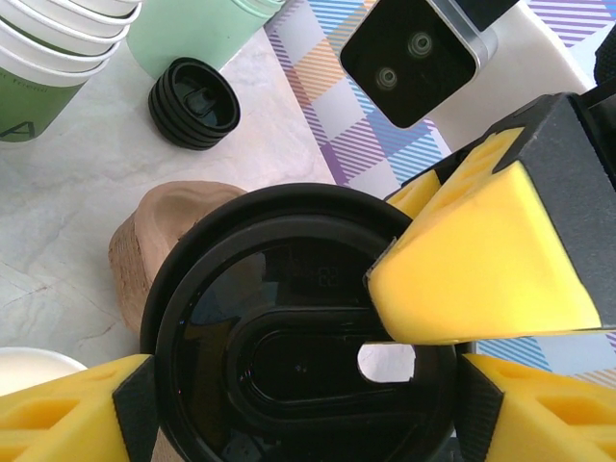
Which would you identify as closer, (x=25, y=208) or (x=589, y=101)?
(x=589, y=101)

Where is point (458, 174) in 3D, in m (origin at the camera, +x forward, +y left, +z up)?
(0.095, -0.039, 0.015)

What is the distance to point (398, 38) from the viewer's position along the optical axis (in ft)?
0.434

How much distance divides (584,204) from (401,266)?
0.041 m

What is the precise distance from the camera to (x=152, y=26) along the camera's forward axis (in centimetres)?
40.1

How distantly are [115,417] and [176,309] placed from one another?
0.025 m

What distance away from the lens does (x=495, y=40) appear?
0.125 metres

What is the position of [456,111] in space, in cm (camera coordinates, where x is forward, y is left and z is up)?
(14.6, -6.0, 4.7)

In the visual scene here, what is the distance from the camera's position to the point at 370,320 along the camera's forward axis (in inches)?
3.48

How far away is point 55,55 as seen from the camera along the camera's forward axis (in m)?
0.209

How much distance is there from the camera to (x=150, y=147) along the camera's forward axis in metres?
0.393

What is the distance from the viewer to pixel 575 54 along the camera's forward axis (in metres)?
0.508

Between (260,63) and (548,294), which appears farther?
(260,63)

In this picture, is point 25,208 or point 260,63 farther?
point 260,63

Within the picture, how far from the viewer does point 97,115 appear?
36.0 centimetres

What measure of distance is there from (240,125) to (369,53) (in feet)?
1.336

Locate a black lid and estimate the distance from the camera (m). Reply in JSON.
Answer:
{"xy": [289, 328], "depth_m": 0.088}

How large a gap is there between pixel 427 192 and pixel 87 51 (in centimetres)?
21.4
